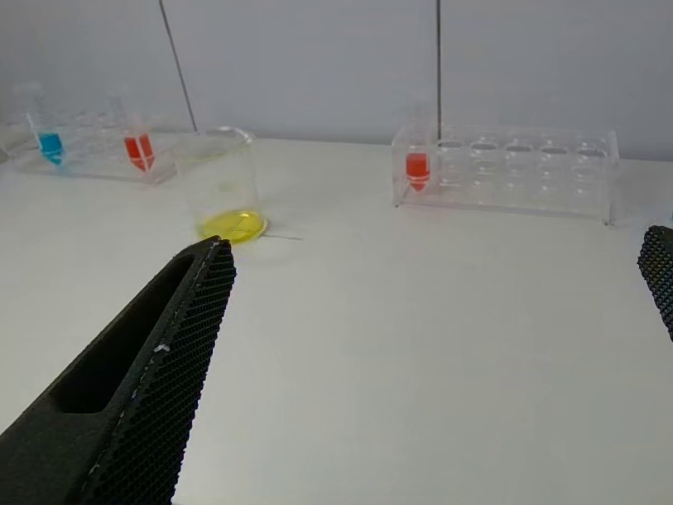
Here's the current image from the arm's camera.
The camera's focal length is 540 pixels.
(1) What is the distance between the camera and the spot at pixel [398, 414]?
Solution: Close to 0.373 m.
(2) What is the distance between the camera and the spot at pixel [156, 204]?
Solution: Close to 0.690 m.
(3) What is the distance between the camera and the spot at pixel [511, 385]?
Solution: Close to 0.380 m.
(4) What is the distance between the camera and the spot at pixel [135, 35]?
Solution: Close to 0.843 m.
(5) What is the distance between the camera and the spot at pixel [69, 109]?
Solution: Close to 0.967 m.
